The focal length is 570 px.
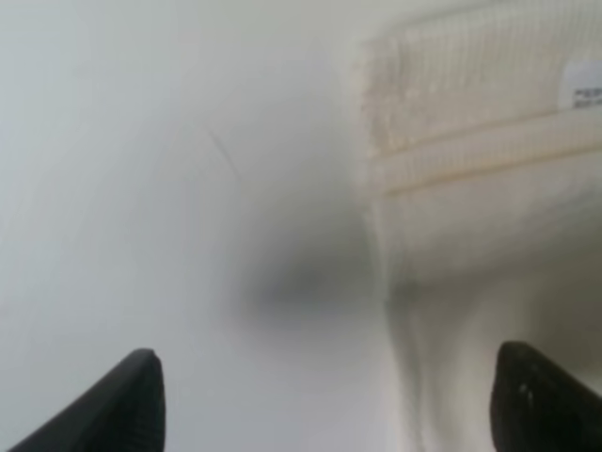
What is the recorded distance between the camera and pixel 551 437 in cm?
9.7

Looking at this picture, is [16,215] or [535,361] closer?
[535,361]

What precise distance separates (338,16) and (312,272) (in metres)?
0.062

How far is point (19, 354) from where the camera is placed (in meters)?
0.157

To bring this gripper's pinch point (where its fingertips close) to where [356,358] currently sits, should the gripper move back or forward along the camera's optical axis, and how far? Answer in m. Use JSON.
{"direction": "forward", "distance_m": 0.034}

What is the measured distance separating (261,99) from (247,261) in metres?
0.041

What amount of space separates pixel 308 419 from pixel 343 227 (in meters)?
0.061

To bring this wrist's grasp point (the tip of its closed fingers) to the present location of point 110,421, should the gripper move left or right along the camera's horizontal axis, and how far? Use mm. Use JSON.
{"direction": "left", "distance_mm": 35}

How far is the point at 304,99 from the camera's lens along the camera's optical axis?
0.129 metres

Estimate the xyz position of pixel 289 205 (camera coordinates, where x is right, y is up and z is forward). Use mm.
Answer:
(-4, 6, 139)

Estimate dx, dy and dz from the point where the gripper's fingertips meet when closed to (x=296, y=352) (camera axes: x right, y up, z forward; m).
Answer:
(-0.006, -0.004, 0.033)

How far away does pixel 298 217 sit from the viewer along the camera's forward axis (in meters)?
0.140

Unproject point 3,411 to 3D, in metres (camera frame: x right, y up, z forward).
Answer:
(-0.088, -0.053, 0.167)

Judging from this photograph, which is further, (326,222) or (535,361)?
(326,222)

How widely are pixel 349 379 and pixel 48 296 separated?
8.4cm

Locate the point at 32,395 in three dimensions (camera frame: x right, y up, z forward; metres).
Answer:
(-0.078, -0.047, 0.163)

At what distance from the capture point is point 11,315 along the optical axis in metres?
0.152

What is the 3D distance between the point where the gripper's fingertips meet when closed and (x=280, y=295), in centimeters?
3.0

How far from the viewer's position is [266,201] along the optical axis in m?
0.139

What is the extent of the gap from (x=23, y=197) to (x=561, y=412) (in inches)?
4.92

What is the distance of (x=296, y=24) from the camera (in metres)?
0.123

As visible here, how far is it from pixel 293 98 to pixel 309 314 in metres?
0.057

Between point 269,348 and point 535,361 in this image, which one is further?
point 269,348

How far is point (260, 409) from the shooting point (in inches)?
6.49

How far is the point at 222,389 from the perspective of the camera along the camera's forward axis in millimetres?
162
